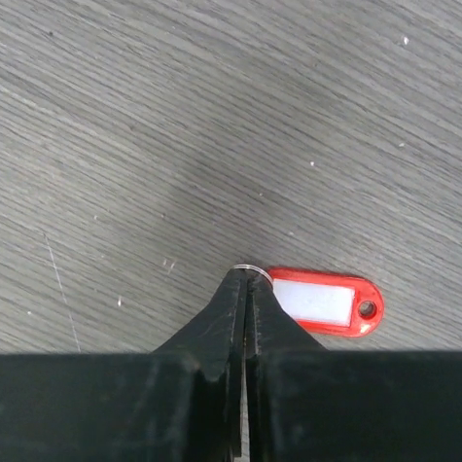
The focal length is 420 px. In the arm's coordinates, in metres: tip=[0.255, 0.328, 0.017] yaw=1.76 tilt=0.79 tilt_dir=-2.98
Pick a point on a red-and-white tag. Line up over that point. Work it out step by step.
Red-and-white tag: at (333, 302)
Going straight down, the gripper lands at: (245, 281)
Error right in the picture ≈ 0.032 m
Error up in the picture ≈ -0.008 m
Picture right, in the arm's axes = (cos(yaw), sin(yaw)) = (cos(1.76), sin(1.76)) = (-0.188, 0.982)
Picture up, in the arm's axes = (-sin(yaw), cos(yaw)) = (-0.982, -0.188)
Move = error right · picture right + error up · picture up = 0.032 · (-0.188, 0.982) + (-0.008) · (-0.982, -0.188) = (0.002, 0.033) m
Target = tip + move = (0.255, 0.328) + (0.002, 0.033) = (0.257, 0.361) m
Length of the move = √(0.002² + 0.033²) = 0.033 m
Lined up before the move (within 0.02 m)? 0.033 ≥ 0.02, so no
